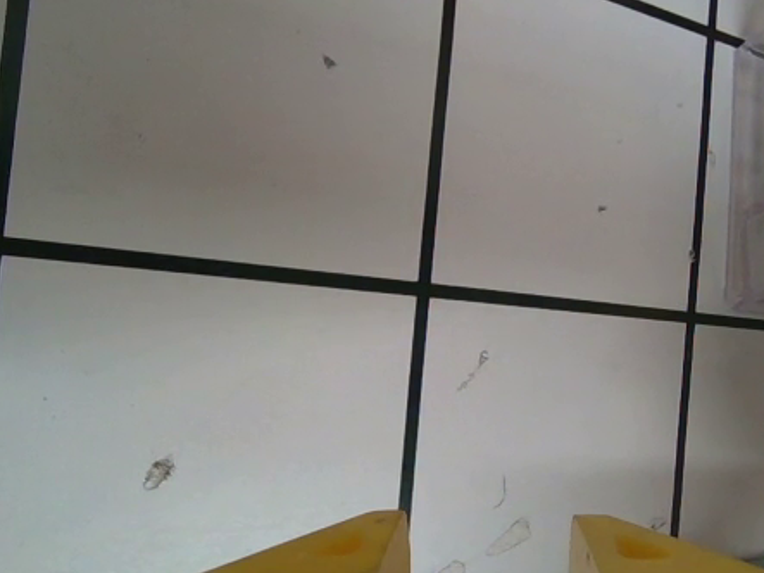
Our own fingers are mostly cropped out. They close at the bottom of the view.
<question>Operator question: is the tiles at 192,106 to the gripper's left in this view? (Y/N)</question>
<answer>Y</answer>
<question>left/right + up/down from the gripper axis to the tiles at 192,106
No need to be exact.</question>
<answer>7 centimetres left and 4 centimetres up</answer>
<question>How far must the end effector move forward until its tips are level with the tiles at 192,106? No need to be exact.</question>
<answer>10 centimetres</answer>
